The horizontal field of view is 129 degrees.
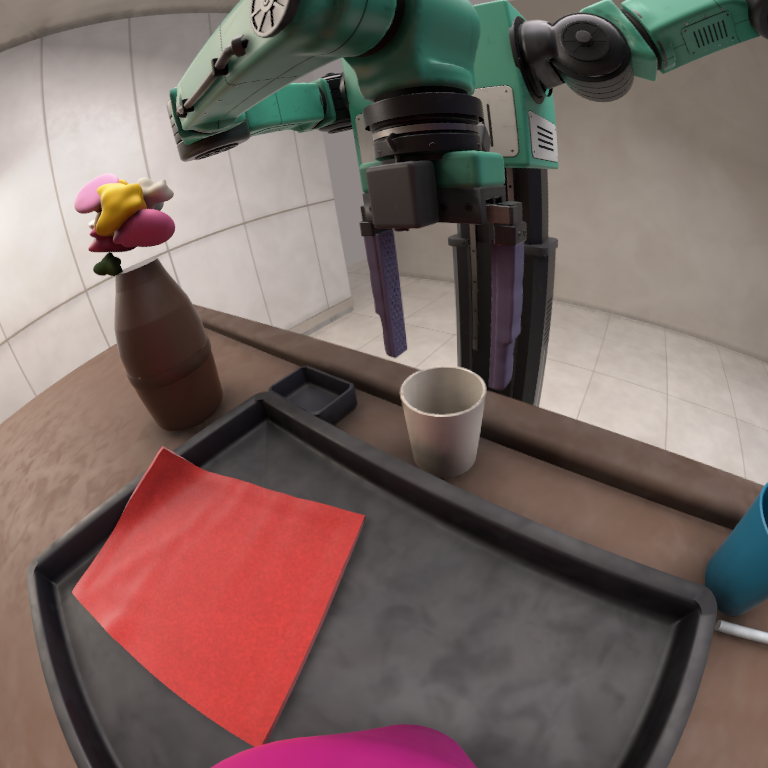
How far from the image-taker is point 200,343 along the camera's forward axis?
34.6cm

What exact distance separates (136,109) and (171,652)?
2.122 meters

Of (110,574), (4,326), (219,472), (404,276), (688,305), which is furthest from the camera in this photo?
(404,276)

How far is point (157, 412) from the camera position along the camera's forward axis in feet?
1.104

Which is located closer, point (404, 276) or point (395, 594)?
point (395, 594)

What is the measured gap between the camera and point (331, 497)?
10.18 inches

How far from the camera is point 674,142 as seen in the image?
1.205 m

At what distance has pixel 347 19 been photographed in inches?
3.36

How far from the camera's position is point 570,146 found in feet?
5.603

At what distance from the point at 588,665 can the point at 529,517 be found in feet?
0.392

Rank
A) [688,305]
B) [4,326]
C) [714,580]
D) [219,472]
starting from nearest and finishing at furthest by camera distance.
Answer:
[714,580], [219,472], [4,326], [688,305]

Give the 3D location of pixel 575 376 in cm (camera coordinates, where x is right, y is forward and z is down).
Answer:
(101.0, 161.1, -4.0)

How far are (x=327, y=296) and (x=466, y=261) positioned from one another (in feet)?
6.573

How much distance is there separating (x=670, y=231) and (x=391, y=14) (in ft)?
8.380

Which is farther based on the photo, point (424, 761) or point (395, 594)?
point (395, 594)

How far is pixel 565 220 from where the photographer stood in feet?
6.722

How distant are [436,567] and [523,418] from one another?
153 millimetres

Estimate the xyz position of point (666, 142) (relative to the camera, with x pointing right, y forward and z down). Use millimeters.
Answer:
(1795, 1244, -1535)

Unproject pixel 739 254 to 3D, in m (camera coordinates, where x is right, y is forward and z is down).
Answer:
(2.338, 1.249, -0.851)

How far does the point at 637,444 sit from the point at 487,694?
0.225m

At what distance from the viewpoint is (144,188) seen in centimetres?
23.6

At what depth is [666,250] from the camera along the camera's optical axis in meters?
1.643

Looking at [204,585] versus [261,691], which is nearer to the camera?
[261,691]
